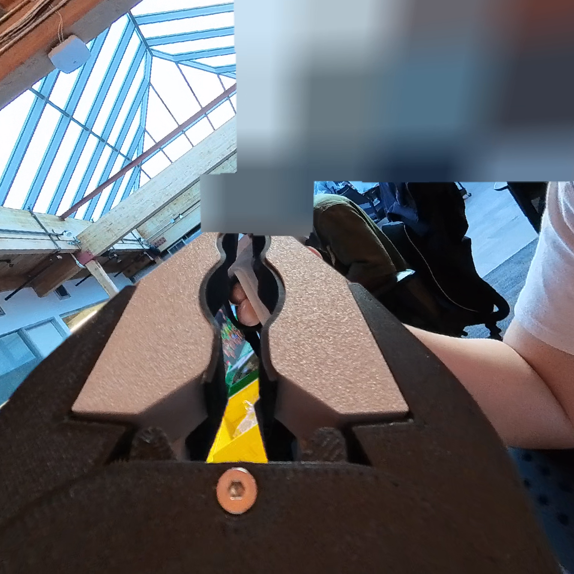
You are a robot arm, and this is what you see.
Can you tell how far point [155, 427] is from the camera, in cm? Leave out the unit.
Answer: 7
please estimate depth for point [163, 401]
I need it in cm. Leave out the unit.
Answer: 7
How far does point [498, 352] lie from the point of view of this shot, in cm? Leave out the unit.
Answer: 38
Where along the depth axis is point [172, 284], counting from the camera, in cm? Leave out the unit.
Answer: 9
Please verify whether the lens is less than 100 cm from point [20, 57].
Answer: nope
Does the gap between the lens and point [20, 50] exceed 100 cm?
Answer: yep
